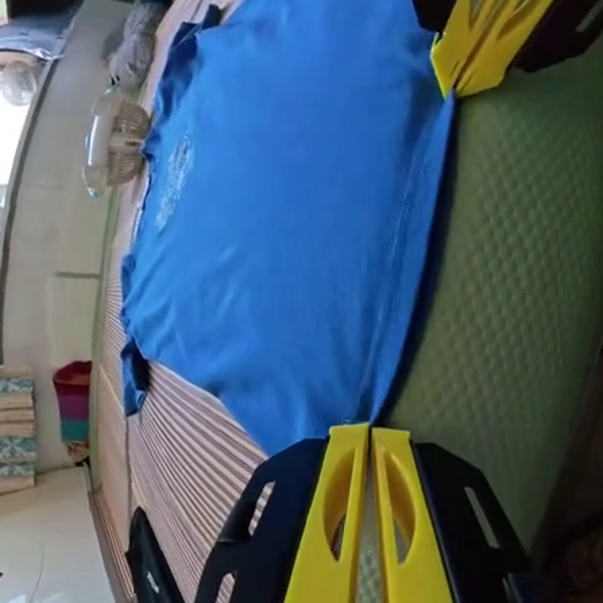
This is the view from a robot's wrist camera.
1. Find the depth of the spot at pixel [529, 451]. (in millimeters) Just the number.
256
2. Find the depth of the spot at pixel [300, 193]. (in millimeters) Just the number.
397
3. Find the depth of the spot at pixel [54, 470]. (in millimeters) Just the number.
2625
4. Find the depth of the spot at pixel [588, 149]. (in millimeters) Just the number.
262
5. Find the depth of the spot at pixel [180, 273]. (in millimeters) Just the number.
665
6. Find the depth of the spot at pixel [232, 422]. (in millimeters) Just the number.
461
